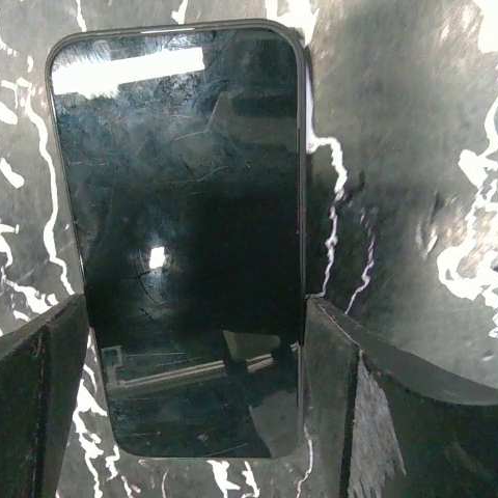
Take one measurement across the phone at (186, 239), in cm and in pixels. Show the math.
Actual span ≈ 7.0 cm
Edge pixels: (76, 239), (303, 239)
Span in pixels = 303 - 76 = 227 px
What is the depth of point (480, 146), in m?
0.120
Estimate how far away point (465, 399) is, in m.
0.063
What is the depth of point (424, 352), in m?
0.147
